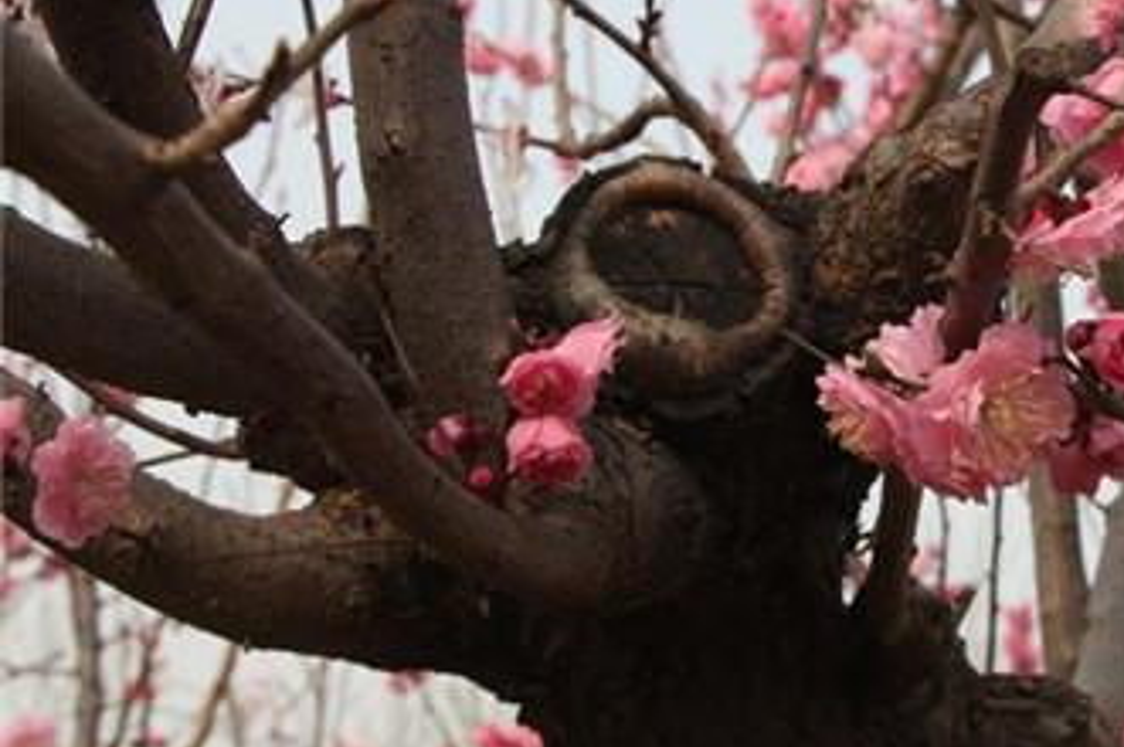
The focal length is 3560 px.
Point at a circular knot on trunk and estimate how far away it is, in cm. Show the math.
Location: (677, 276)
Endpoints: (582, 202), (769, 351)
Size in pixels = √((769 - 582)² + (351 - 202)²) = 239 px
True size ≈ 4.7 cm
Depth = focal length × true size / size in pixels = 3560 × 4.7 / 239 = 70.0 cm
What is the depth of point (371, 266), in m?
0.668
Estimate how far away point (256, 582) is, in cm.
65.4
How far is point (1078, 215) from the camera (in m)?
0.612
